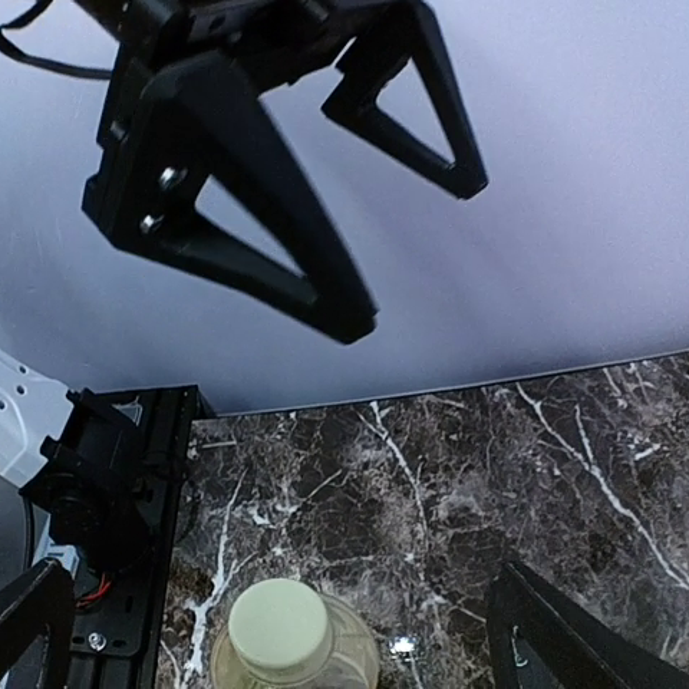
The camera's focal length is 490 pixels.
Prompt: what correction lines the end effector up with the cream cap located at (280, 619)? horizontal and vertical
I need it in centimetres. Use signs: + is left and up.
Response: (+0.1, -3.9)

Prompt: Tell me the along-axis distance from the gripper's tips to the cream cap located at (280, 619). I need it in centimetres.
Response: 1.8

